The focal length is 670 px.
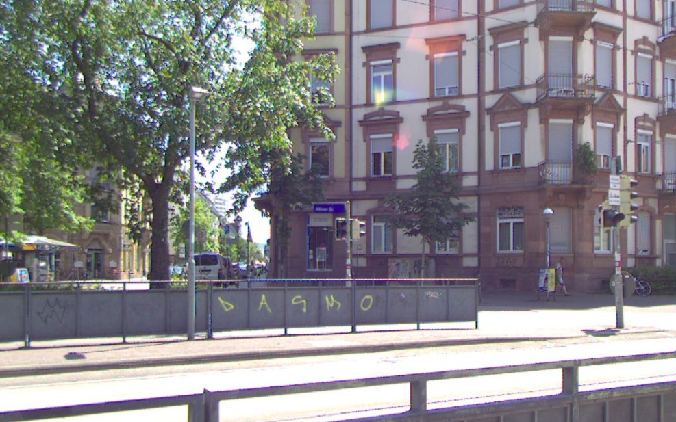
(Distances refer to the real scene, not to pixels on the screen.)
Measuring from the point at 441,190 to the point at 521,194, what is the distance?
4.13m

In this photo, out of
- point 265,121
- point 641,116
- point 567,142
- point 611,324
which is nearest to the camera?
point 611,324

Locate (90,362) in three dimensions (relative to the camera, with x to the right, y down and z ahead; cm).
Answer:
(-329, 194, 905)

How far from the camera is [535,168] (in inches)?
1161

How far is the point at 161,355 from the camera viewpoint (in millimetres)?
9450

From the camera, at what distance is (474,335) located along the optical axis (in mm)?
12034

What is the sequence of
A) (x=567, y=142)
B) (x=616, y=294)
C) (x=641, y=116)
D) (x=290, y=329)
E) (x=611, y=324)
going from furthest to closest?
(x=641, y=116), (x=567, y=142), (x=616, y=294), (x=611, y=324), (x=290, y=329)

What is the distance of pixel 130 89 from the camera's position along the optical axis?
20.7 m

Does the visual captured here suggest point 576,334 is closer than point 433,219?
Yes

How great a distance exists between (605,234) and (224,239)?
19.5m

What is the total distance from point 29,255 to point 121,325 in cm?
3853

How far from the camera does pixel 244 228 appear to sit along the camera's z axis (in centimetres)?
2995

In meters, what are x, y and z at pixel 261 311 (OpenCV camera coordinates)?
(-1.38, 1.77, 12.28)

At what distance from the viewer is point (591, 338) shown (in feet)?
40.0

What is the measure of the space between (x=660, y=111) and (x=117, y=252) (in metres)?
51.9

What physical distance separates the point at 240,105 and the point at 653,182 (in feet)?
73.8

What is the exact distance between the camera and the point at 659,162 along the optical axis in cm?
3280

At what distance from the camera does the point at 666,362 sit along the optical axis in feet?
31.1

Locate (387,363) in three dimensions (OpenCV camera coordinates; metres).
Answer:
(0.71, 2.07, 9.38)

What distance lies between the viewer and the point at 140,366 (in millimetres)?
8959

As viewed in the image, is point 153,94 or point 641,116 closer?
point 153,94

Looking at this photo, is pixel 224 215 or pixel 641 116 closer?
pixel 641 116

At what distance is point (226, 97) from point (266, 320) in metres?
8.42
